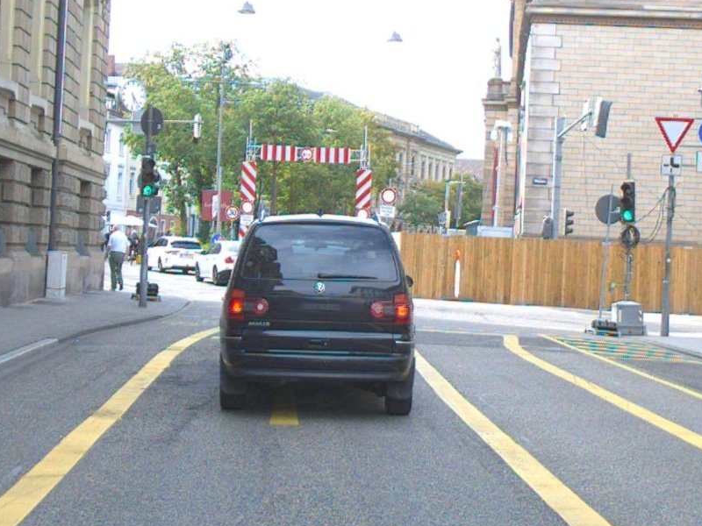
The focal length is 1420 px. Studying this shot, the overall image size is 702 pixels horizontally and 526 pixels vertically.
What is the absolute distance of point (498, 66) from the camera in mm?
79899

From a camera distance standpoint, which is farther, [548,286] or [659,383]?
[548,286]

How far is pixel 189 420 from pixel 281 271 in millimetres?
1433

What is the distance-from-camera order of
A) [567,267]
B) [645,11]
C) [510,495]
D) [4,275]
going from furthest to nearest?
[645,11]
[567,267]
[4,275]
[510,495]

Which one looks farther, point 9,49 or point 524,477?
point 9,49

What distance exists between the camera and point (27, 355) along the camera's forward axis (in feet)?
57.8

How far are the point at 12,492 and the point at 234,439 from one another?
2.63 m

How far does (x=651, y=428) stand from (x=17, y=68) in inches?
710

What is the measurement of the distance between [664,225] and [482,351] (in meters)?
29.4

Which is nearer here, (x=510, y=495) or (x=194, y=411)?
(x=510, y=495)

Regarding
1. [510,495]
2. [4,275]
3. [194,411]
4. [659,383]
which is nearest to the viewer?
[510,495]

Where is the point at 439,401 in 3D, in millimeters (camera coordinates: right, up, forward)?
(876, -1310, 14159)

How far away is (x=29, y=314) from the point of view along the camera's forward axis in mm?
24467

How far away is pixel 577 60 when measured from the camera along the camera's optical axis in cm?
4936

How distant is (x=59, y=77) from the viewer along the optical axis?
31.7 m

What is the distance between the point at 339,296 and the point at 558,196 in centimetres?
3629

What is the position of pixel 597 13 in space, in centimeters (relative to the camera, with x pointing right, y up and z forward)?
(850, 821, 4905)

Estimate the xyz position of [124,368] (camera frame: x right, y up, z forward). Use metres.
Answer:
(-2.64, -1.18, 16.46)

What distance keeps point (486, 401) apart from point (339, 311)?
113 inches

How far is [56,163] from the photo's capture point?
3157 cm

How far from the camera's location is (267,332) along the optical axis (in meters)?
11.9

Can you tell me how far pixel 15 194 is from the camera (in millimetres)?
27287

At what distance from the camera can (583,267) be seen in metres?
44.3
